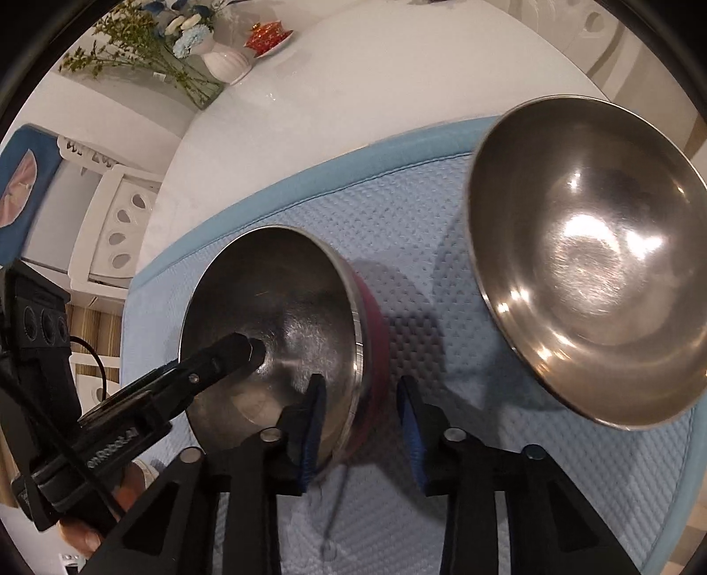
Query: Locate the mat with one point.
Result: 442,266
Query: Given the surface at 309,287 and the surface at 411,392, return the one farther from the camera.
Result: Looks like the surface at 309,287.
